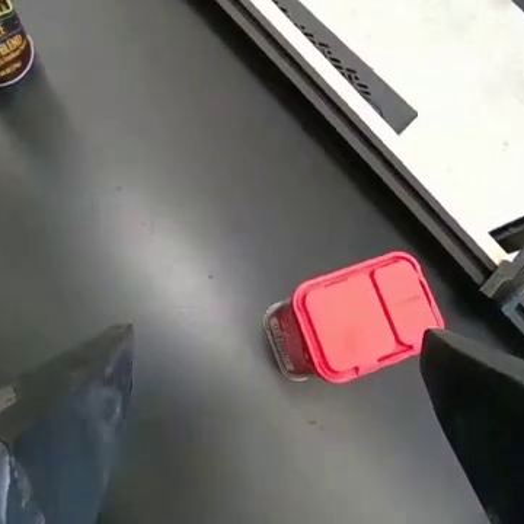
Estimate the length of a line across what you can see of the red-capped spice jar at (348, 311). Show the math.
Real size ≈ 4.7 cm
Edges: (334, 272), (371, 371)
Size in pixels = sqrt((371 - 334)^2 + (371 - 272)^2) = 106 px
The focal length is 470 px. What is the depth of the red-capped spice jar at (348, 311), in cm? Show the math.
Depth = focal length * real size / size in pixels = 470 * 4.7 / 106 = 20.8 cm
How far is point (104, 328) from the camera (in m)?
0.280
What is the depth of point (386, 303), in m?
0.212
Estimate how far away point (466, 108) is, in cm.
126.1
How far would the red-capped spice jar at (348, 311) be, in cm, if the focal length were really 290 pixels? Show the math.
Depth = focal length * real size / size in pixels = 290 * 4.7 / 106 = 12.9 cm
